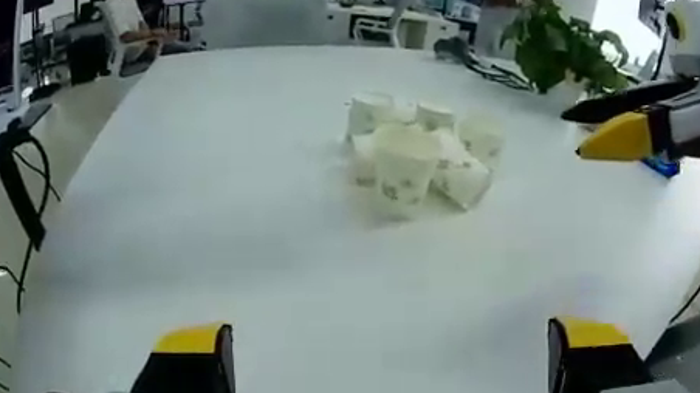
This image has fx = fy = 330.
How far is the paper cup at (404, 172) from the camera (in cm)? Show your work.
Actual span ≈ 6.1 cm
Opposite edges: (375, 172), (432, 172)
Apparent span = 432 - 375 = 57 px
Distance from the camera = focal length * actual span / apparent span = 330 * 6.1 / 57 = 35.3 cm
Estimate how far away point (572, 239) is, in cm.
36.5
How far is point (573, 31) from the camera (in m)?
0.689
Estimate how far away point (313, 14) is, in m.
1.065
